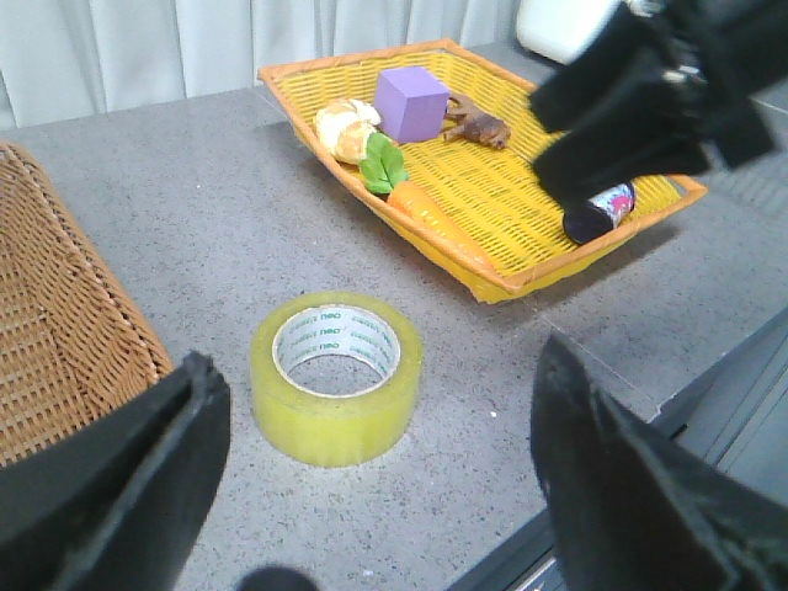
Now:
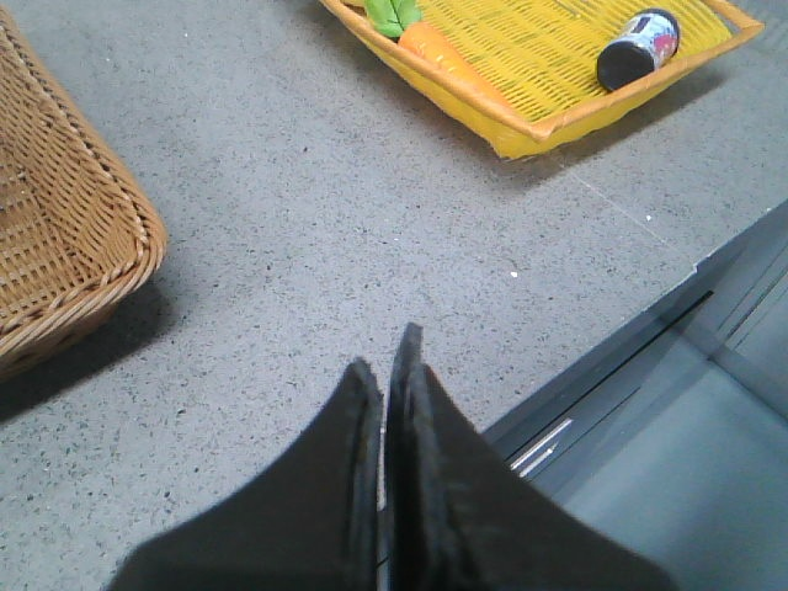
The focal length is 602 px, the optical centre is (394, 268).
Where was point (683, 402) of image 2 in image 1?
hidden
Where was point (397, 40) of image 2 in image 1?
[386, 197]
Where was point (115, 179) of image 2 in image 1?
[133, 327]
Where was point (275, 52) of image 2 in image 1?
[278, 202]
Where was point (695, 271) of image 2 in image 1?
[659, 413]
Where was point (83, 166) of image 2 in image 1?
[104, 314]
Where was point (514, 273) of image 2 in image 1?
[493, 413]
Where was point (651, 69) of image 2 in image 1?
[611, 227]
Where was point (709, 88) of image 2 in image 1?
[666, 239]
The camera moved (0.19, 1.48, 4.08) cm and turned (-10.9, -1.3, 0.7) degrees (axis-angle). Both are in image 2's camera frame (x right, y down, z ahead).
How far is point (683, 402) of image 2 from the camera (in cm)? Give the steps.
Same point in image 1: hidden, so can't triangulate
Estimated depth ≈ 133.5 cm
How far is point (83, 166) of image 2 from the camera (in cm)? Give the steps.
Same point in image 1: (104, 314)
Lens distortion: small
Corrected for the turn = (104, 314) rotated by (10.9, 1.3, -0.7) degrees = (120, 203)
Shift in x = 120 - 83 = 37 px
Pixels from centre = 120 - 394 = -274 px
Depth = (focal length * move right - pixels from centre * move ahead) / shift = (602 * 0.19 - (-274) * 4.08) / 37 = (114.38 - (-1117.92)) / 37 = 1232.3 / 37 = 33.3 cm
